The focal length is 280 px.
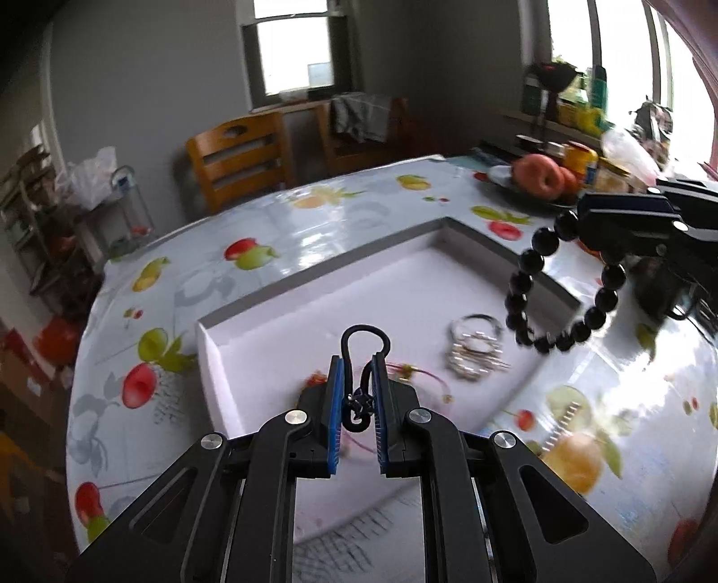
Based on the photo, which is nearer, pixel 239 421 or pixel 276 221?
pixel 239 421

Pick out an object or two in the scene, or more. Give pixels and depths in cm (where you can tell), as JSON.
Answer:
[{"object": "white tray", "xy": [323, 268], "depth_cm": 25.9}, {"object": "black bead bracelet", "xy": [538, 305]}, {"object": "thin black cord", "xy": [363, 334]}]

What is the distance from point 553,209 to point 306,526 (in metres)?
0.573

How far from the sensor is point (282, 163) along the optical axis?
105.8 centimetres

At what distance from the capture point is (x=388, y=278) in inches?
11.32

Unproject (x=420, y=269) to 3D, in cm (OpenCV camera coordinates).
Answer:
(6.6, -3.0, 29.5)

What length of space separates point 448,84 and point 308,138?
0.724 meters

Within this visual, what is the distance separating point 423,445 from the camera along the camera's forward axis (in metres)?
0.071

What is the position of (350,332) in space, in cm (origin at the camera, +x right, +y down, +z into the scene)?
(-0.5, 2.0, 15.3)

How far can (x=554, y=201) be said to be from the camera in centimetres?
38.8

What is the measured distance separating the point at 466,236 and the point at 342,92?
126.4cm

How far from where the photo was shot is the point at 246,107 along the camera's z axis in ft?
3.016

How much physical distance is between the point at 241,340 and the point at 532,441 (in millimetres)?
257

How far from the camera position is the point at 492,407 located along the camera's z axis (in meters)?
0.175

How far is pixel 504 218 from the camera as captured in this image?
385mm

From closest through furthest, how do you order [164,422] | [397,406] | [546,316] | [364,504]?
[397,406] < [364,504] < [164,422] < [546,316]

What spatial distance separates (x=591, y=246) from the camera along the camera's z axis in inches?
3.35

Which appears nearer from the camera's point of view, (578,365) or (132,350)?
(578,365)
